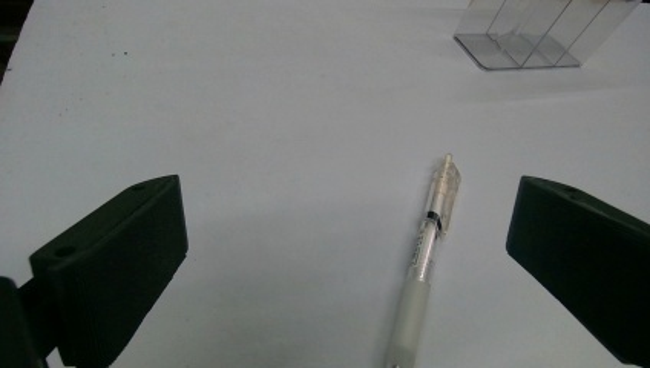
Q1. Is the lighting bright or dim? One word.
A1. Dim

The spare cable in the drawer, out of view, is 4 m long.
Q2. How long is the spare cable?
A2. The spare cable is 4 m long.

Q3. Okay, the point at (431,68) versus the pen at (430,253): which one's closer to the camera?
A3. the pen at (430,253)

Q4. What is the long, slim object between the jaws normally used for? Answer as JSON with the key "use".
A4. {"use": "writing"}

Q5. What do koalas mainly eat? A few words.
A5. Mostly eucalyptus leaves

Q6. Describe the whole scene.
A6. A clear pen with a pale grip lies on a plain white or light grey surface. Two dark gripper fingers come in from the left and right edges. Part of a clear plastic object can be seen at the top right.

